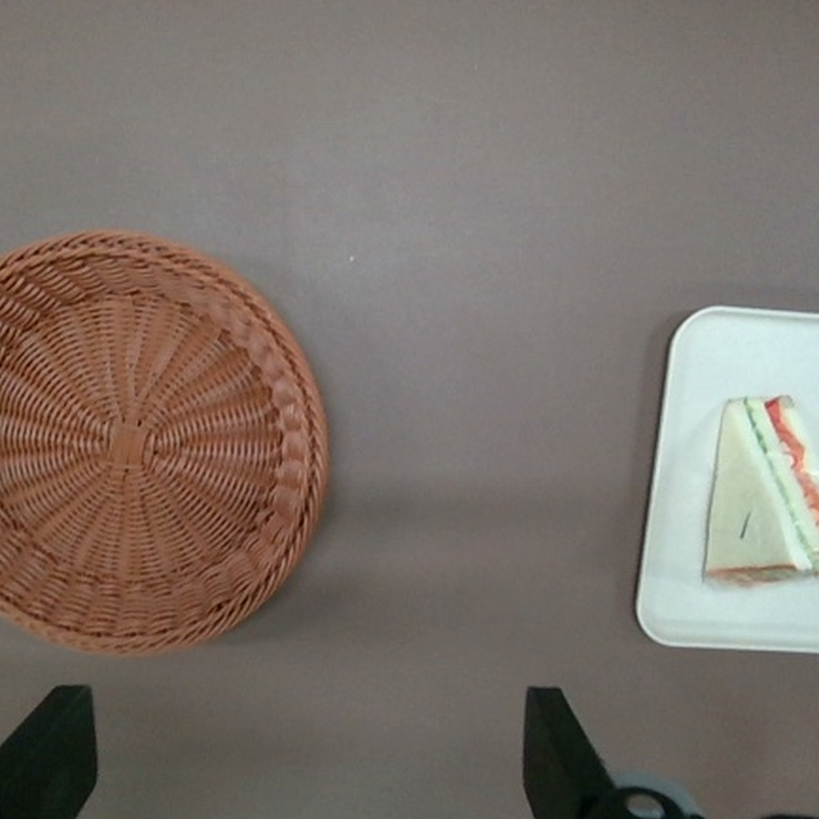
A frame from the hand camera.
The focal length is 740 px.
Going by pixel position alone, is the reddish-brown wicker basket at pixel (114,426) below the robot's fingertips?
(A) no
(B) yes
A
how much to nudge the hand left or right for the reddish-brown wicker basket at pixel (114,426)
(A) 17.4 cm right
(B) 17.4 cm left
B
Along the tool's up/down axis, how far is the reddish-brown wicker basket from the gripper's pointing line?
1.7 cm up
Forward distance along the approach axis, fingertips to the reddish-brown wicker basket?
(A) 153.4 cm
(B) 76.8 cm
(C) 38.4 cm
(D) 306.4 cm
C
